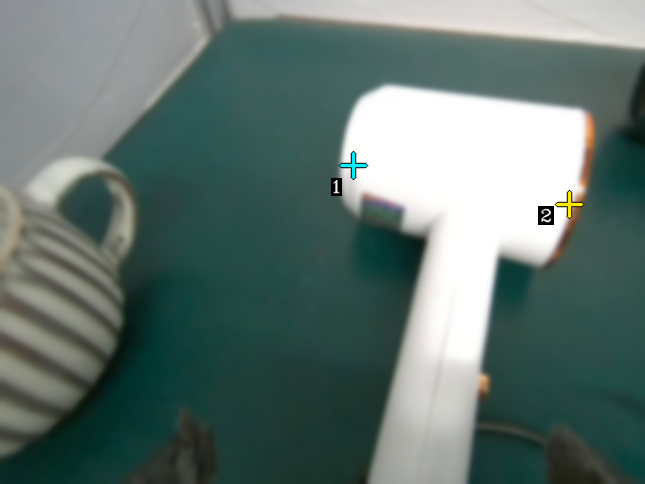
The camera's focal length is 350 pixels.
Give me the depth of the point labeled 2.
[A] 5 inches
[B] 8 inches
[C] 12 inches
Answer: A
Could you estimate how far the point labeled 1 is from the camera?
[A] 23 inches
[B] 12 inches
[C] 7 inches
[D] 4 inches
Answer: C
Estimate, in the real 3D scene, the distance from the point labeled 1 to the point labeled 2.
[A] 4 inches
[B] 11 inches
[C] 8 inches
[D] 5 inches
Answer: A
